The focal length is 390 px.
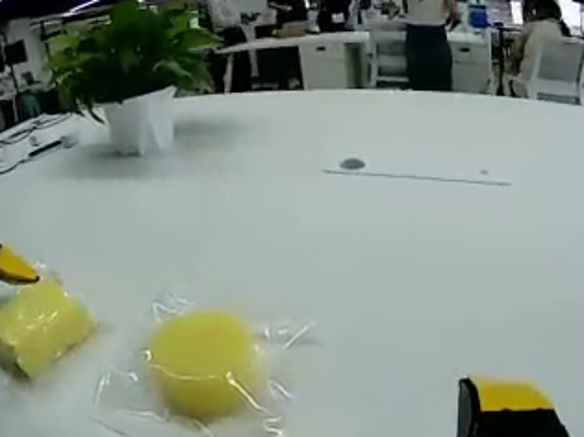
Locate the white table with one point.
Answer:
(558,260)

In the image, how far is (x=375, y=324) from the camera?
12.43 inches

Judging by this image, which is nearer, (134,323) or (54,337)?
(54,337)

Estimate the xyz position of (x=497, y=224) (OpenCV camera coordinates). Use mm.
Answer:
(252, 8, 429)

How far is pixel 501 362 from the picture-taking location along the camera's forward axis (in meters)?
0.26

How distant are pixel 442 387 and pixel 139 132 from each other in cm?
71.0

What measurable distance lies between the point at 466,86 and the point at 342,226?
9.785 feet

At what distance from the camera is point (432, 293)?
0.34 m

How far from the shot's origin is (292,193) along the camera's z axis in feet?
1.81

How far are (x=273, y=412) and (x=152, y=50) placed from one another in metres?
0.69

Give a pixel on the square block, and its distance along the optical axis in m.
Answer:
[39, 324], 0.279 m

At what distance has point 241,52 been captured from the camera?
3620 mm

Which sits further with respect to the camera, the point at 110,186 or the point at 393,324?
the point at 110,186

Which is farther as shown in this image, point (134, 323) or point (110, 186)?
point (110, 186)

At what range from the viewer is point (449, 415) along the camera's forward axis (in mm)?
229

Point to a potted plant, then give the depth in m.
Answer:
(128, 76), 0.679 m

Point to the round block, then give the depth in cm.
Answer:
[201, 358], 24.9 cm

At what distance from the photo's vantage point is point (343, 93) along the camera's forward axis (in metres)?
1.13

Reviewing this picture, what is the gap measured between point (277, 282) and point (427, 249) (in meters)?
0.17

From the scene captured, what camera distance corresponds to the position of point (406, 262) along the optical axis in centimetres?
38.9

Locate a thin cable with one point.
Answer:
[419,173]

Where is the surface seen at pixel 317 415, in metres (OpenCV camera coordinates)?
(0.022, 0.134, 0.243)
